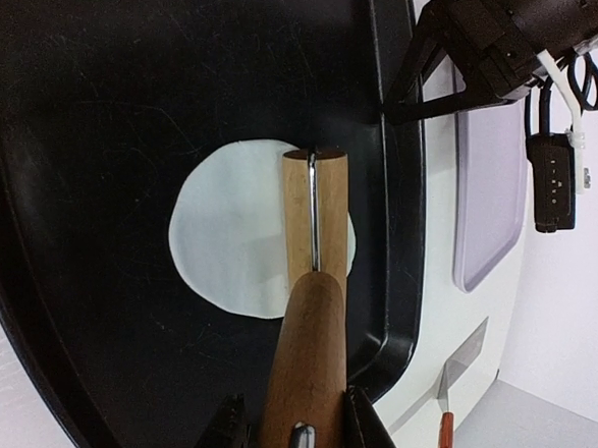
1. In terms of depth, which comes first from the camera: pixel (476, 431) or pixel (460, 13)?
Pixel (460, 13).
